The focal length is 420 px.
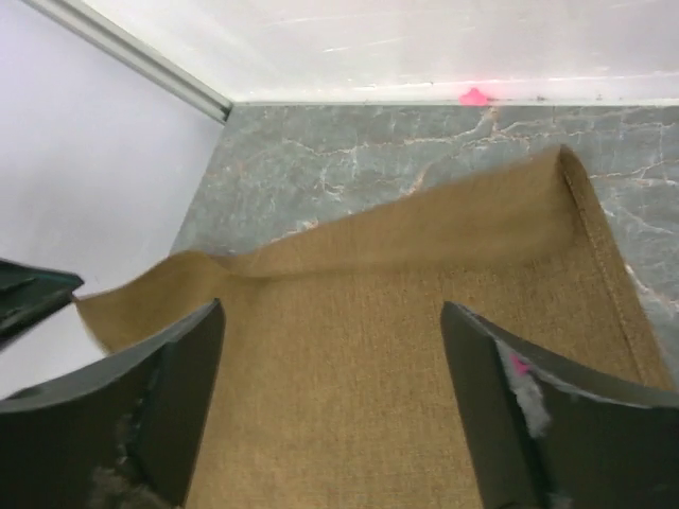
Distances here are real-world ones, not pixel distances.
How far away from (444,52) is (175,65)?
0.397m

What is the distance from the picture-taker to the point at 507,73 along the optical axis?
10.43 inches

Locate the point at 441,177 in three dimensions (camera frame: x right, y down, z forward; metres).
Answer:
(0.073, -0.054, 0.288)

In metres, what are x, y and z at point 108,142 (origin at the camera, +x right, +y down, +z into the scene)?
(-0.296, -0.146, 0.533)

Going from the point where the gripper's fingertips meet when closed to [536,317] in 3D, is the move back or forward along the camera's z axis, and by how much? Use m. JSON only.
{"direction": "forward", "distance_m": 0.070}

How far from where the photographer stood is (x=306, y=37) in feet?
1.081

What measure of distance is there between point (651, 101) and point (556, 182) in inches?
2.33

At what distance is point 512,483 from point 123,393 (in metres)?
0.086

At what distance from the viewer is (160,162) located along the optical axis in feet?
1.907

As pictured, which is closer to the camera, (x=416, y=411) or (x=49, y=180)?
(x=416, y=411)

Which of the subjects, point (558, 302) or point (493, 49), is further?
point (493, 49)

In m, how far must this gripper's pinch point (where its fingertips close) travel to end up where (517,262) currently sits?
0.136

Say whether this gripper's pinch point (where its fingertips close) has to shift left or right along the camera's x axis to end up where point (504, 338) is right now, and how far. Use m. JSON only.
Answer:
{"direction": "right", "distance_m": 0.045}

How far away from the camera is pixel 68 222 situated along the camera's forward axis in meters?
0.527

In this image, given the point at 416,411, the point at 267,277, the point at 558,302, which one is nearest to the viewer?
the point at 558,302

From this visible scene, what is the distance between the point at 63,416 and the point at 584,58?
0.902 ft

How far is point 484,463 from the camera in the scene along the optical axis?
110 mm

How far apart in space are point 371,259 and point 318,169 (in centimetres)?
12.0

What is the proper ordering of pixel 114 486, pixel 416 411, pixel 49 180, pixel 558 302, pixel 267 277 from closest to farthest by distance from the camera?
pixel 114 486
pixel 558 302
pixel 416 411
pixel 267 277
pixel 49 180

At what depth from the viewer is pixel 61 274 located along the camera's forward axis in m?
0.381

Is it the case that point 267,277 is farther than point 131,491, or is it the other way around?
point 267,277

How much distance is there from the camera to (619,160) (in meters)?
0.215

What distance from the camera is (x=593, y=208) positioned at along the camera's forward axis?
0.710 ft

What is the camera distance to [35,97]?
0.473 m

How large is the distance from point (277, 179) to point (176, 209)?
0.856ft

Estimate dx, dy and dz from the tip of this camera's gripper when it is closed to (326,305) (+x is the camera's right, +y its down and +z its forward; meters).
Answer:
(-0.007, 0.018, 0.175)

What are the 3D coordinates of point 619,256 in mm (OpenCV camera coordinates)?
(139, 0, 202)
